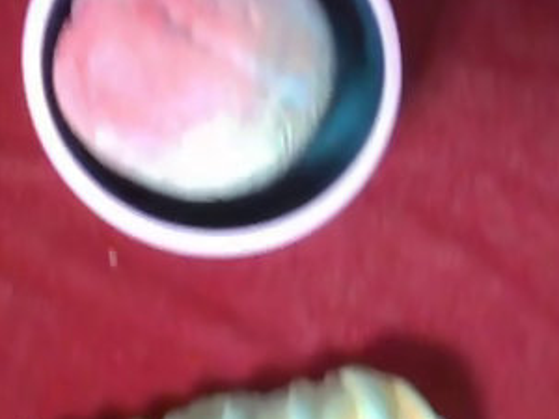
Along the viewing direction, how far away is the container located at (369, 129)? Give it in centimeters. The camera is 28.5 cm from the container located at (369, 129).
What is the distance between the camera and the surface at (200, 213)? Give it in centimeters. The surface at (200, 213) sits about 28.0 cm away.
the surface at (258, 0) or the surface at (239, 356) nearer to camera The surface at (258, 0) is in front.
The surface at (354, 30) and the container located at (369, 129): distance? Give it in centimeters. approx 2.7 cm
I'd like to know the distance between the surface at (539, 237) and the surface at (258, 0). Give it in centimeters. The distance is about 12.0 cm.
